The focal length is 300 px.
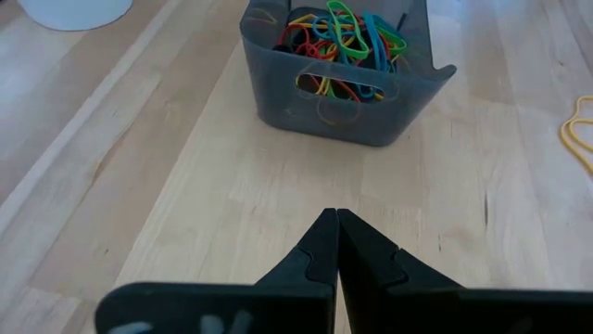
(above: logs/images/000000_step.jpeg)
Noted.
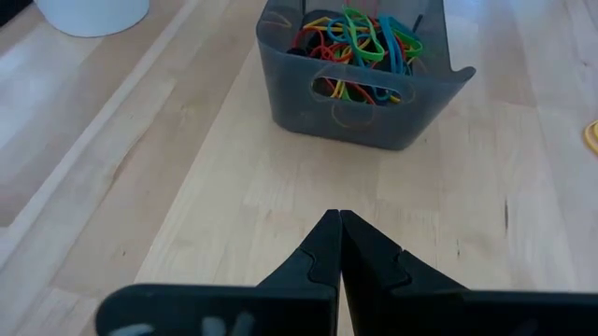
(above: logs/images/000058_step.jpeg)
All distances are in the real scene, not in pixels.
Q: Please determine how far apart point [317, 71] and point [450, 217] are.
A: I get 14.1 centimeters.
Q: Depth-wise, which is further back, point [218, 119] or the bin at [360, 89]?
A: Probably point [218, 119].
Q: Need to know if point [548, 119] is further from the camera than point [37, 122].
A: Yes
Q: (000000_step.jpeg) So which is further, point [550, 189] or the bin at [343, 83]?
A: Point [550, 189] is the more distant one.
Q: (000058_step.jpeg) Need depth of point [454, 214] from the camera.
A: The camera is 22.1 centimeters from point [454, 214].
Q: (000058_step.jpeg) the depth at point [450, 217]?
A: Its depth is about 21.9 centimeters.
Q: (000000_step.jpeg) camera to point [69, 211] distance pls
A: 19.8 centimeters or so.
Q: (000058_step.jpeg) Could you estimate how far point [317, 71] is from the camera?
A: Around 18.3 centimeters.
